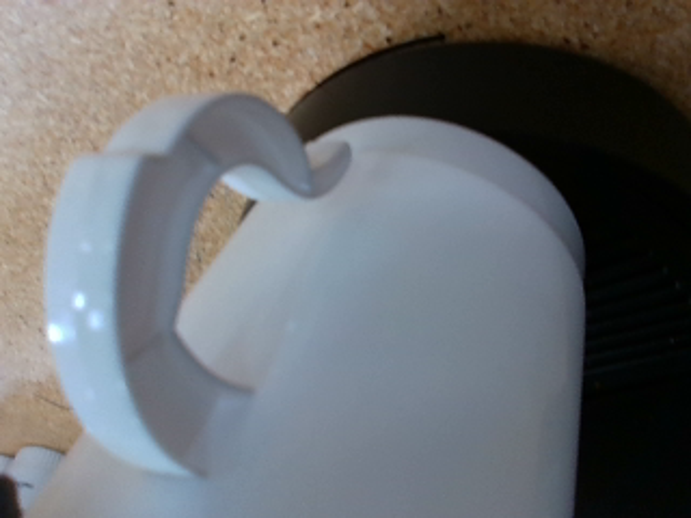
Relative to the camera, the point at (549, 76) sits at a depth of 5 inches.
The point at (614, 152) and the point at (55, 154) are 6 inches apart.
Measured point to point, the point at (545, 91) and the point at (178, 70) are 3 inches apart.
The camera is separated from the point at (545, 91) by 5 inches.
